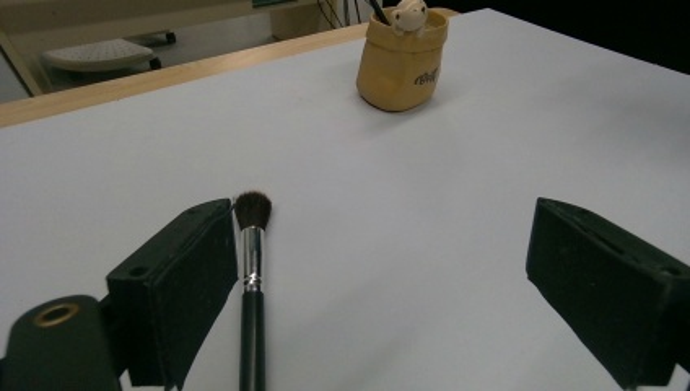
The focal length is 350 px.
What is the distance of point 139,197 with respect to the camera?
25.3 centimetres

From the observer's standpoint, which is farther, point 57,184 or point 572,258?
point 57,184

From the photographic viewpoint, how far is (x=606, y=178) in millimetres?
292

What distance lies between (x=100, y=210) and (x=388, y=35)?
0.264m

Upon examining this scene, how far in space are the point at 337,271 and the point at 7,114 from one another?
386 mm

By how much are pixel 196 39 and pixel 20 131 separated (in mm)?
1971

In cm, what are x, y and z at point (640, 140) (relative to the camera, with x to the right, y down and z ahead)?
(28.2, -5.2, 33.5)

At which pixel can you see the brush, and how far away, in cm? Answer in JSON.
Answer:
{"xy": [251, 276], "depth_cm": 20.0}

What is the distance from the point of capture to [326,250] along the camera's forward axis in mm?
227

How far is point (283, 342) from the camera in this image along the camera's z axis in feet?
0.599

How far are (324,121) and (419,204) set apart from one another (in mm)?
131

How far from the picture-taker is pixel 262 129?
0.323 metres

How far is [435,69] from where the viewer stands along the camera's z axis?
1.116ft

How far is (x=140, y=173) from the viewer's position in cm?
27.2

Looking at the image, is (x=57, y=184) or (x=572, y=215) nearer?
(x=572, y=215)

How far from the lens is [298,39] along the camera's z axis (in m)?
0.530

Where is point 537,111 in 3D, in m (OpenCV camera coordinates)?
(0.200, -0.087, 0.366)

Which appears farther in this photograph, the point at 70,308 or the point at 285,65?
the point at 285,65
